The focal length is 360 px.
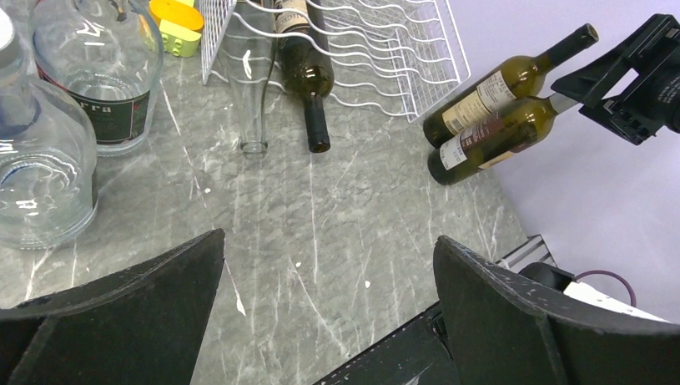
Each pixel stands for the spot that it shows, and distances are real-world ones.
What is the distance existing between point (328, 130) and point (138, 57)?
307mm

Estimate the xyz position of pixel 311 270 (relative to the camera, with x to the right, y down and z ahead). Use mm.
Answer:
(-36, 101, 463)

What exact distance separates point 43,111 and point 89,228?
0.536ft

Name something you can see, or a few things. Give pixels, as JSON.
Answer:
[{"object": "clear bottle", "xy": [251, 87]}]

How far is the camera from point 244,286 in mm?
412

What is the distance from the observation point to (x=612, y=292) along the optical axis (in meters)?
0.684

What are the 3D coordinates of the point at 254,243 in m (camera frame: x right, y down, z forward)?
(-0.103, 0.063, 0.437)

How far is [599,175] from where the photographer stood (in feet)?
2.163

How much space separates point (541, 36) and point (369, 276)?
565mm

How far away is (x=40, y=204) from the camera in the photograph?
246 mm

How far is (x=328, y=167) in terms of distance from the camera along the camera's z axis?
53.7 centimetres

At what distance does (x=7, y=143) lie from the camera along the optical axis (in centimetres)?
21.2

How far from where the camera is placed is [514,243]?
71.5 cm

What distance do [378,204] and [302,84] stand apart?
0.693 ft

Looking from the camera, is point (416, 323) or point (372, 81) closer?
point (416, 323)

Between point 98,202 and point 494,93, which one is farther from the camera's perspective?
point 494,93

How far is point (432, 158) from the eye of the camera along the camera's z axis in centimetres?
64.7

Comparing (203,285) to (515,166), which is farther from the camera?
(515,166)
